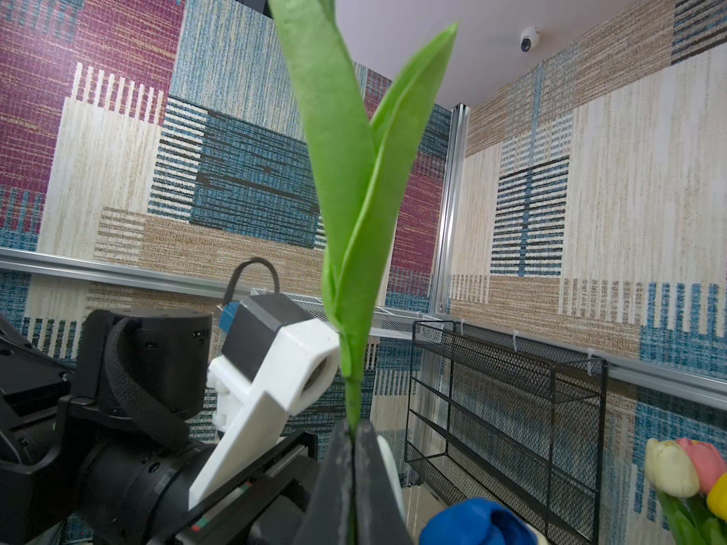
### Could you estimate how far the spot at [80, 514] is from the camera, in mm?
169 millimetres

### Could you estimate how far the spot at [254, 232] is from the camera, in mm?
635 millimetres

### Could you estimate how far the spot at [232, 410] is from the camera, in mm?
150 millimetres

### Could you estimate how far the spot at [321, 509] is from the camera, in mm?
63 millimetres

### Could you estimate how far the spot at [19, 215] is from the camera, in mm?
468 millimetres

### Could you estimate how far the spot at [590, 206] is from the camera, in mm?
549 millimetres

### Checking: how far is the spot at [347, 96] from my camera right now, in mm?
81 millimetres

